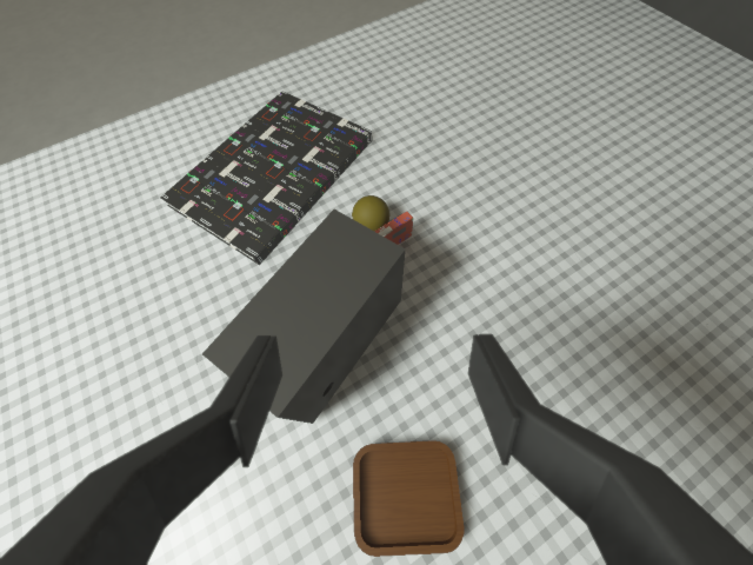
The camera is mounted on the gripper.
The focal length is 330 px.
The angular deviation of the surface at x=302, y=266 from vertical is 90 deg.
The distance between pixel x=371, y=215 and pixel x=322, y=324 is 14.9 cm.
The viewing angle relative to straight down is 25 deg.
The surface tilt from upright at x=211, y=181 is 90 deg.
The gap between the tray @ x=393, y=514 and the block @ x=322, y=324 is 4.4 cm.
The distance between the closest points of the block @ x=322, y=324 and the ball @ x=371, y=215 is 3.7 cm.
